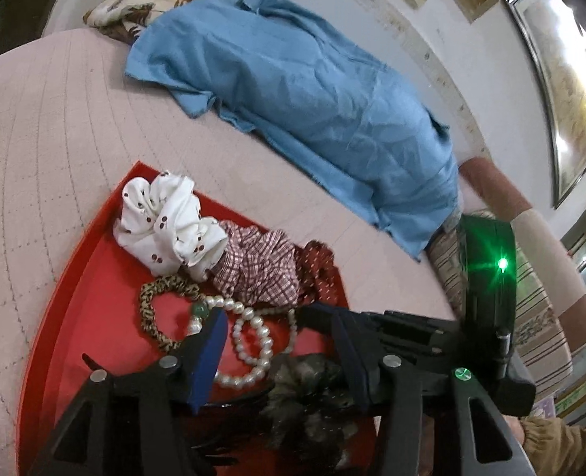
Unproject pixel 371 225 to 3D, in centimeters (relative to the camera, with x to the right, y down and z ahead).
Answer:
(19.4, -3.2, 59.6)

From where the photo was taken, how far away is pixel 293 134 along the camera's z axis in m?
0.499

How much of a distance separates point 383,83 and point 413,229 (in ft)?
1.472

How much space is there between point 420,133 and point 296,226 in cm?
48.7

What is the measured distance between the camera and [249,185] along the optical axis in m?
0.330

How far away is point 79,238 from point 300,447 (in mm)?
198

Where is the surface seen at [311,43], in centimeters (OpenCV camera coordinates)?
(5.5, -50.1, 49.7)

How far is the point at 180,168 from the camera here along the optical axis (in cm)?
25.2

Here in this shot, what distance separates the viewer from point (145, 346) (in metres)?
0.119

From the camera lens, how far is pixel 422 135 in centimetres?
57.3

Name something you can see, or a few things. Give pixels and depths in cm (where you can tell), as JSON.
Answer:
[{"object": "large-pearl bracelet", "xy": [255, 341]}, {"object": "red tray", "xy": [93, 297], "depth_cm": 11.1}]

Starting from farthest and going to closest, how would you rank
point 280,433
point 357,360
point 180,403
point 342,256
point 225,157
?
1. point 342,256
2. point 225,157
3. point 280,433
4. point 357,360
5. point 180,403

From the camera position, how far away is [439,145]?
690 millimetres

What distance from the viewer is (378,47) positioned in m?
0.632

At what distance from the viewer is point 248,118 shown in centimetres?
45.8

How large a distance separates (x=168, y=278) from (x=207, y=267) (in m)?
0.030

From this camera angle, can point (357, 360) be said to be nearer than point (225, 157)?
Yes

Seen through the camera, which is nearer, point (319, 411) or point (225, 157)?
point (319, 411)
